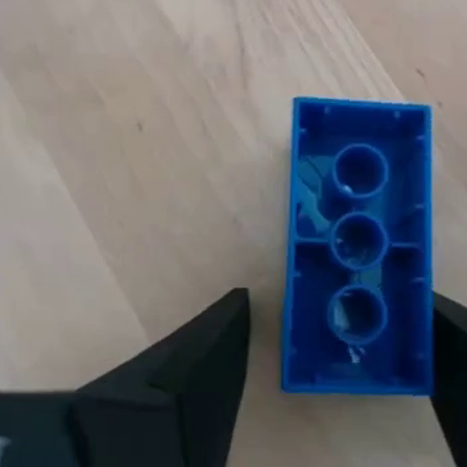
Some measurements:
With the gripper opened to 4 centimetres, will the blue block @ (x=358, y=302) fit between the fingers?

yes

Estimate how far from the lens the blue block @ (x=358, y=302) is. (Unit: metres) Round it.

0.09

